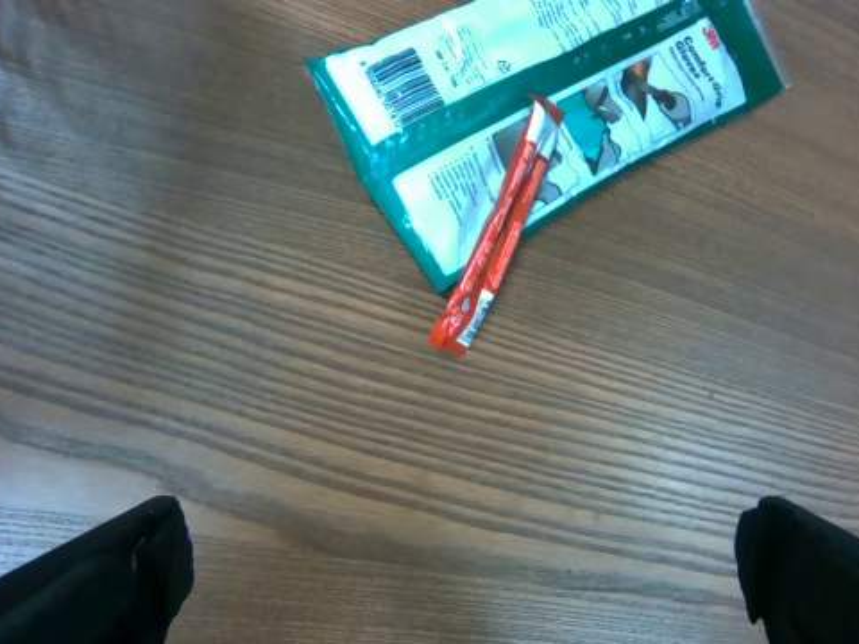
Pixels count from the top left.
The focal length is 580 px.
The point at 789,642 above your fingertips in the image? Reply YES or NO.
NO.

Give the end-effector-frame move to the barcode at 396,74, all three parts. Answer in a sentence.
The displacement from the fingertips to the barcode at 396,74 in the end-effector frame is 41 mm left, 56 mm up and 268 mm forward.

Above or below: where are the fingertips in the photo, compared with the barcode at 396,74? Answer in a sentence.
The fingertips appear below the barcode at 396,74 in the photo.

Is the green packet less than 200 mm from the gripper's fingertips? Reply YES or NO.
NO

